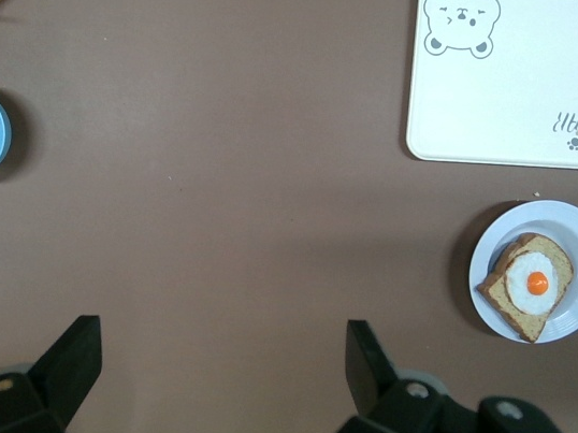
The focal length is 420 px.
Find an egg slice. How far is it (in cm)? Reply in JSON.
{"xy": [532, 276], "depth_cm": 60.7}
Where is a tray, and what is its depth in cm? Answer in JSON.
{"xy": [501, 88], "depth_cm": 61.8}
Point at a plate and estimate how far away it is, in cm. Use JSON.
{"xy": [563, 222], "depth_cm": 61.9}
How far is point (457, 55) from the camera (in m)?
0.610
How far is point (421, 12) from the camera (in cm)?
60.1
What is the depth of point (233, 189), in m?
0.614
